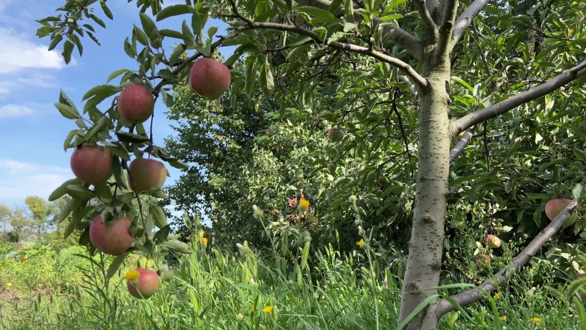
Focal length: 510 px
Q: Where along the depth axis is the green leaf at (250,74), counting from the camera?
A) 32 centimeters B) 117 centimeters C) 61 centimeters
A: B
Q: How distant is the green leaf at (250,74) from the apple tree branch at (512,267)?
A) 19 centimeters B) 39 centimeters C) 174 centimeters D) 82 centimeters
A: D
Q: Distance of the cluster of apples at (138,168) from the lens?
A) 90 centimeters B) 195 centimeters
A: A
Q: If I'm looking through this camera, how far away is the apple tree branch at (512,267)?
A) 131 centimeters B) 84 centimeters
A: A
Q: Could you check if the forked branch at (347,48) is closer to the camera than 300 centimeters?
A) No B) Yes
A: B
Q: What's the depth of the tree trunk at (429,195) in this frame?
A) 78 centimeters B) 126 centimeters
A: B
